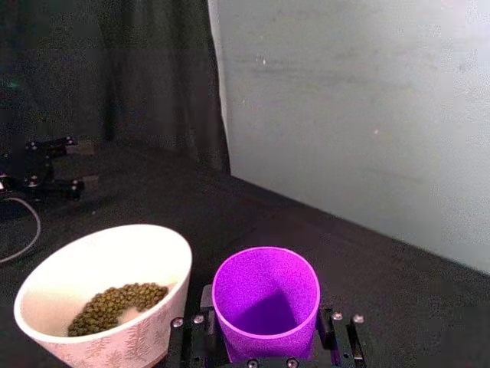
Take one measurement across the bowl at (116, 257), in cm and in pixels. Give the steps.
Actual size ≈ 12.7 cm
Edges: (17, 296), (186, 296)
Size in pixels = 186 - 17 = 169 px
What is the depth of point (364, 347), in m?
0.126
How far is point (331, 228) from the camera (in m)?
0.406
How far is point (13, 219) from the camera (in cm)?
47.1
